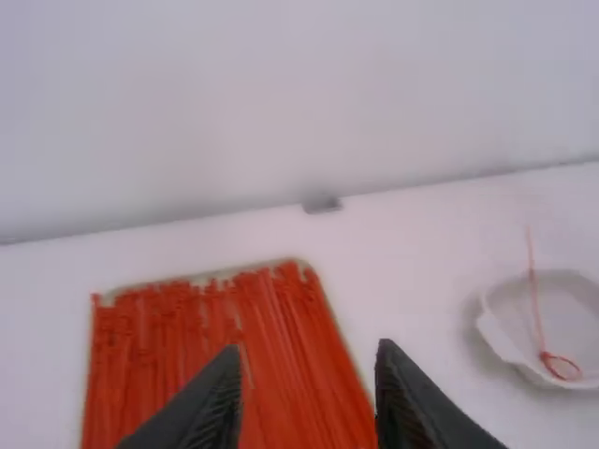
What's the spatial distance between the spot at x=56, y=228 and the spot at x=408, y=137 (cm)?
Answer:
The spot at x=56, y=228 and the spot at x=408, y=137 sit about 55 cm from each other.
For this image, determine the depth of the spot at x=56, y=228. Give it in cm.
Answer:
The camera is separated from the spot at x=56, y=228 by 50 cm.
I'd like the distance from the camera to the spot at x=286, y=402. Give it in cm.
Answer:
Relative to the camera, the spot at x=286, y=402 sits at a depth of 35 cm.
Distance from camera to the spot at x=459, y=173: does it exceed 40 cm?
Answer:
Yes.
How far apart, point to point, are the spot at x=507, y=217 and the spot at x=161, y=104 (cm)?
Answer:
The actual distance between the spot at x=507, y=217 and the spot at x=161, y=104 is close to 57 cm.
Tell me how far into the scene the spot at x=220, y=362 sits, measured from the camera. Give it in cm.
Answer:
The camera is separated from the spot at x=220, y=362 by 8 cm.
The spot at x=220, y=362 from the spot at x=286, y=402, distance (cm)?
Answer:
The distance of the spot at x=220, y=362 from the spot at x=286, y=402 is about 31 cm.
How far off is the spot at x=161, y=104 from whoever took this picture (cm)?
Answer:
Looking through the camera, the spot at x=161, y=104 is about 45 cm away.
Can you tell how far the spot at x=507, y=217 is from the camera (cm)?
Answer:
Relative to the camera, the spot at x=507, y=217 sits at a depth of 63 cm.
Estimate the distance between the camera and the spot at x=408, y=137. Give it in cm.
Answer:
The spot at x=408, y=137 has a depth from the camera of 61 cm.
